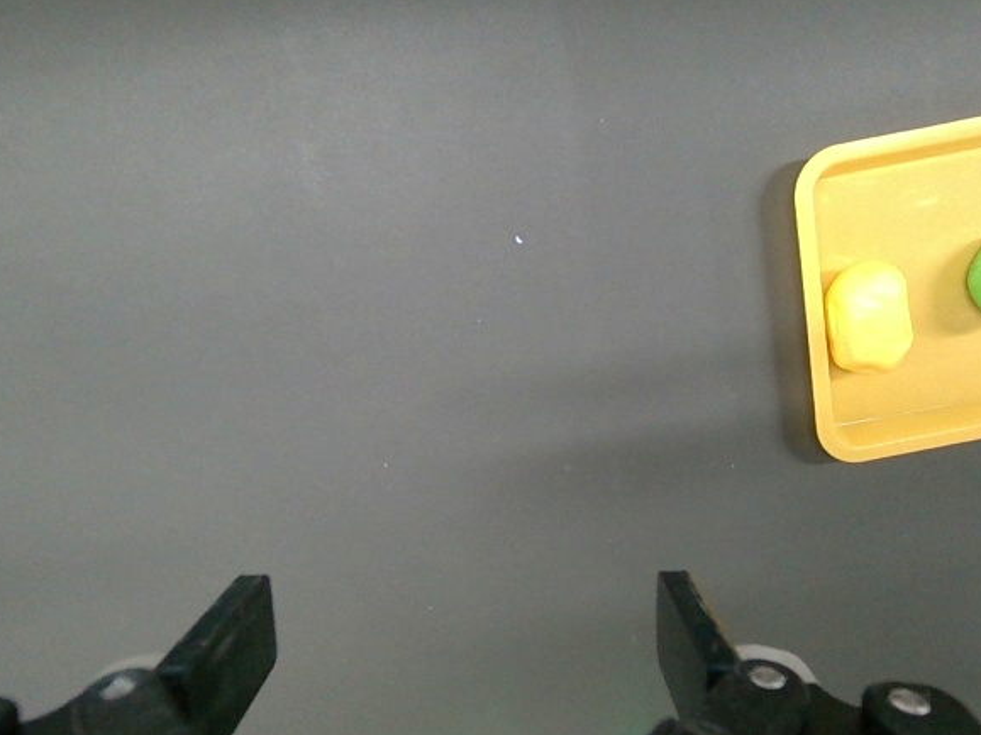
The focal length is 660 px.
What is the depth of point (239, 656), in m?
0.131
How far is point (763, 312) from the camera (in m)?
0.555
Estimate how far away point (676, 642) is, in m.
0.132
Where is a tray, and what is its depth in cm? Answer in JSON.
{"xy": [912, 200], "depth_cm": 53.5}
